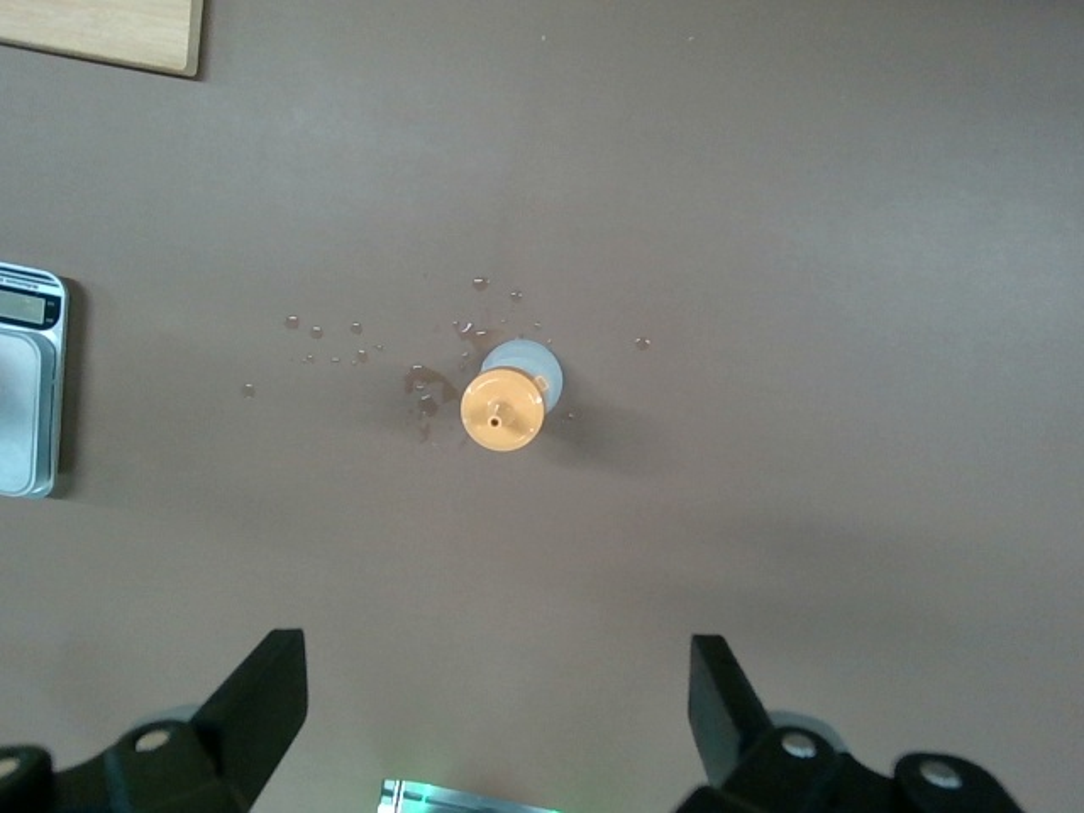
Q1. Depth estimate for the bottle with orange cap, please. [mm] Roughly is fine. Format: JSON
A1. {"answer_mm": 405}

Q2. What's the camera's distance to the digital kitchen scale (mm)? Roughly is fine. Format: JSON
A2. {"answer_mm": 555}

